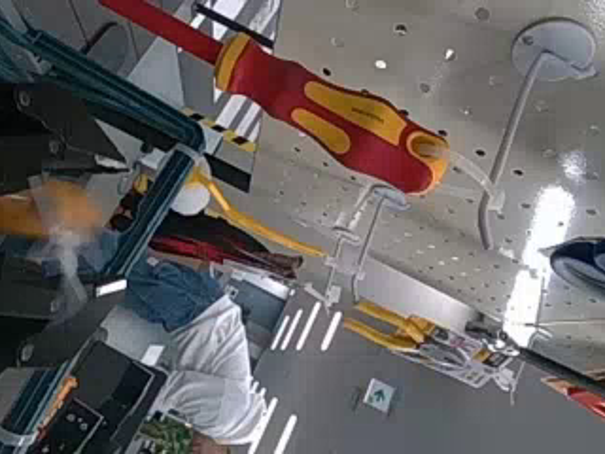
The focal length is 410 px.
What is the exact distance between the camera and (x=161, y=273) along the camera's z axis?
1.681 m

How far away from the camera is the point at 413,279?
563 mm

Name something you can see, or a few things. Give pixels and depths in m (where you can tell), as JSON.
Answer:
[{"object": "crate", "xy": [146, 118], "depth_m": 0.240}, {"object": "brush", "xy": [34, 209]}]

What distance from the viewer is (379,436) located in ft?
10.090

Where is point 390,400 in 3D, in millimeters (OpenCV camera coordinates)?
(695, 1377, 3246)

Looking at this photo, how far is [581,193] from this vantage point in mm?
270

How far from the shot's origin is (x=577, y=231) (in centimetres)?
30.8

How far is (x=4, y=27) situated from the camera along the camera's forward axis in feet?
0.696

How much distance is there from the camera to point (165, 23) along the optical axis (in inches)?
6.39

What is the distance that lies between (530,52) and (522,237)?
192 millimetres

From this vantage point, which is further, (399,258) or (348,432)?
(348,432)

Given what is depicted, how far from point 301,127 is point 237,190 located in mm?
386

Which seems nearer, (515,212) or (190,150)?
(190,150)

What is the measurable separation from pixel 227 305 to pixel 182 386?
35.9 cm

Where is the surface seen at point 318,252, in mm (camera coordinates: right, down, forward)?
(14, 23, 363)

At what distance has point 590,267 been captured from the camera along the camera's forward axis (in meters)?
0.186

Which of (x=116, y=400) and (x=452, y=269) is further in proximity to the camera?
(x=116, y=400)

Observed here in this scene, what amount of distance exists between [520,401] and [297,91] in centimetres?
248.8
